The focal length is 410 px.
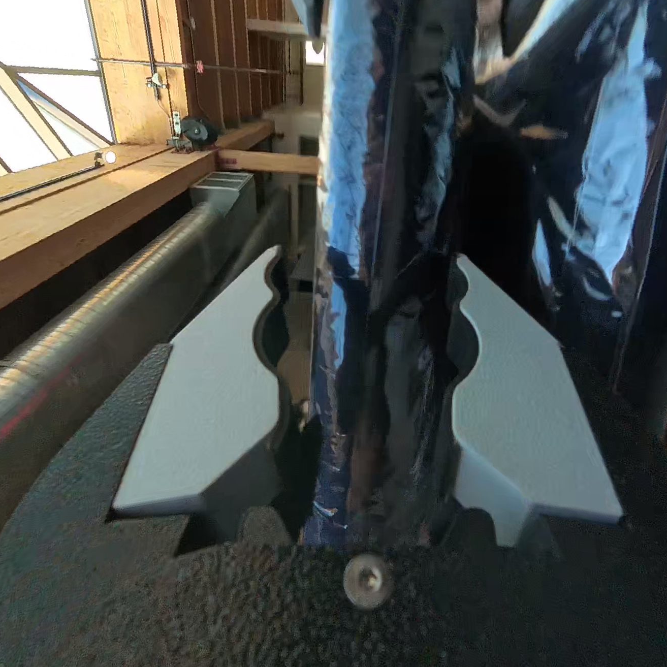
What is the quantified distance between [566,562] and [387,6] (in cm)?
12.8

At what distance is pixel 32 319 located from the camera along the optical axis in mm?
2316

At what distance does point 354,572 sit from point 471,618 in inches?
0.57

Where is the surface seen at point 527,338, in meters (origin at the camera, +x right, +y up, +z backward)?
(0.046, -0.001, -0.092)

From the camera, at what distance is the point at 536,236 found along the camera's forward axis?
0.487ft

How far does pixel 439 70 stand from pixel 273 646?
133 millimetres

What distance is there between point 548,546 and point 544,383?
0.032 metres

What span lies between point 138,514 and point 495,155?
6.91 inches

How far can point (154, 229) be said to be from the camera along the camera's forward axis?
353.2cm

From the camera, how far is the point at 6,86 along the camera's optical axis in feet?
12.880

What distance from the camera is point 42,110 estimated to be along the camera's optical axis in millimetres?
4299

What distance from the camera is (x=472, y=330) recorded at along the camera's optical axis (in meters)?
0.095

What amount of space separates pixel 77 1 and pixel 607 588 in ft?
19.760

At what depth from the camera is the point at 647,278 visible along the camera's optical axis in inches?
4.79

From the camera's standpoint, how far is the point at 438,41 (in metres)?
0.108

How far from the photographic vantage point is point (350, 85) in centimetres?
10.7

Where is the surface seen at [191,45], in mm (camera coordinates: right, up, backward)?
(-1635, 3405, -4652)

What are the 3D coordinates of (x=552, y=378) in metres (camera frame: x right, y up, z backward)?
(0.045, -0.009, -0.081)
